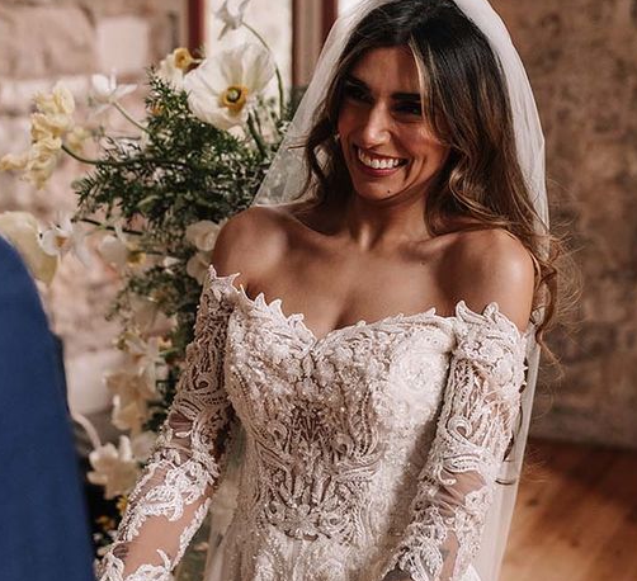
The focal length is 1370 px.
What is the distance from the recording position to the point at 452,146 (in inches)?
77.4

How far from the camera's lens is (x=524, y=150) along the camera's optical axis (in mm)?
2101

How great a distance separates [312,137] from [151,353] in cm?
47

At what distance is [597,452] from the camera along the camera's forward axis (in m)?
5.28

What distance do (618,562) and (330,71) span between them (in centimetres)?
259

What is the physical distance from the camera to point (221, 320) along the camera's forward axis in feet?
6.49

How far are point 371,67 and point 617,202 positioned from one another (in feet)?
11.2

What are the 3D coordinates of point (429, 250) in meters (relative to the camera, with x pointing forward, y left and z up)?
(1.95, -0.16, 0.06)

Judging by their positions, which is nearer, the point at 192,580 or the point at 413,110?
the point at 413,110

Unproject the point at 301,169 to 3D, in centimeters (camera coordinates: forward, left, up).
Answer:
(221, 3, 20)

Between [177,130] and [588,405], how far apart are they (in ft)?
11.4

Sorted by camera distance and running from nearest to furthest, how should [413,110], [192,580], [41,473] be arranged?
[41,473]
[413,110]
[192,580]

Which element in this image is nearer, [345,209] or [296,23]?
[345,209]

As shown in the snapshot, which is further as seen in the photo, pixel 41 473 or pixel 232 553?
pixel 232 553

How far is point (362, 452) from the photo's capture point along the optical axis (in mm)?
1875

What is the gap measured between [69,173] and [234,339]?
336 centimetres

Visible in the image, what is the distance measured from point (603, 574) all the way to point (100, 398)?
2110mm

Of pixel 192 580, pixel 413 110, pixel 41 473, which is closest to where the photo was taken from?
pixel 41 473

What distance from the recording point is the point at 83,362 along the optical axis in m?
5.27

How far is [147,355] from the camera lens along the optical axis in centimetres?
232

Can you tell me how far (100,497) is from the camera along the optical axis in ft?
12.3

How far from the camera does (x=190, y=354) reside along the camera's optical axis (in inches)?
78.5

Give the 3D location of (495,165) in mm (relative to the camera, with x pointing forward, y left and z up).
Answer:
(2024, -263, 186)
